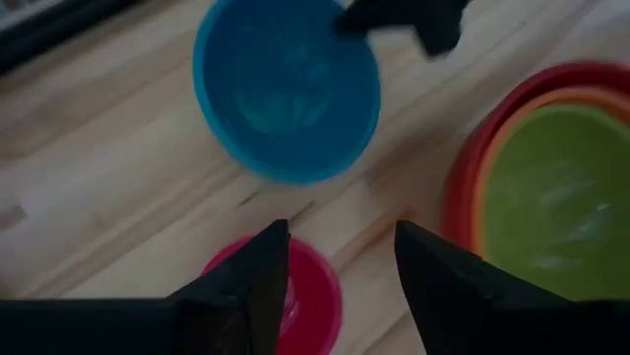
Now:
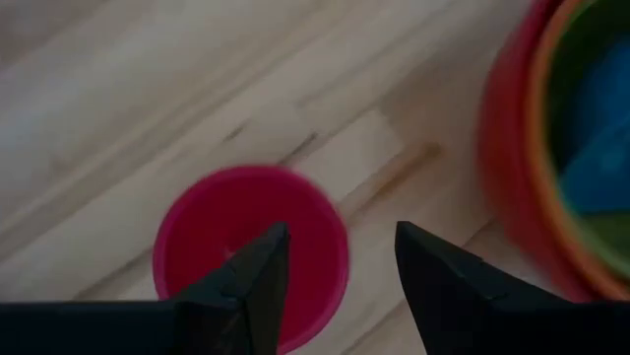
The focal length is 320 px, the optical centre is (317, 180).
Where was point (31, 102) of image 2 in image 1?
[77, 173]
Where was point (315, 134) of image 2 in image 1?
[314, 201]
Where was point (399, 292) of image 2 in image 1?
[379, 331]
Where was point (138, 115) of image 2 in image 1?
[166, 184]
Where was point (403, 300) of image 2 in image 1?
[382, 338]
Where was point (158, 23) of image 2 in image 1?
[185, 106]
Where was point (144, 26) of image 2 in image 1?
[173, 108]
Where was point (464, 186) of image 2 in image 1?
hidden
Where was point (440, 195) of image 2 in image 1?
hidden
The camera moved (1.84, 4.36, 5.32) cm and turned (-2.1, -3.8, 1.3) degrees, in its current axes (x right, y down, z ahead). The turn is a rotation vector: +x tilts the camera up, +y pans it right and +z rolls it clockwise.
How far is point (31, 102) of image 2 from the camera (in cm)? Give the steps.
In image 1: (77, 173)
Lens distortion: small
Corrected for the turn = (77, 173) rotated by (2.1, 3.8, -1.3) degrees = (108, 167)
Shift in x = 108 - 31 = 77 px
Pixels from centre = 108 - 317 = -209 px
Depth = (focal length * move right - pixels from centre * move ahead) / shift = (320 * 1.84 - (-209) * 5.32) / 77 = (588.8 - (-1111.88)) / 77 = 1700.68 / 77 = 22.1 cm
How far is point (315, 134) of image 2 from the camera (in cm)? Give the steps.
In image 1: (314, 201)
Lens distortion: small
Corrected for the turn = (314, 201) rotated by (2.1, 3.8, -1.3) degrees = (336, 189)
Shift in y = 189 - 134 = 55 px
Pixels from centre = 189 - 180 = 9 px
Depth = (focal length * move down - pixels from centre * move ahead) / shift = (320 * 4.36 - 9 * 5.32) / 55 = (1395.2 - 47.88) / 55 = 1347.32 / 55 = 24.5 cm
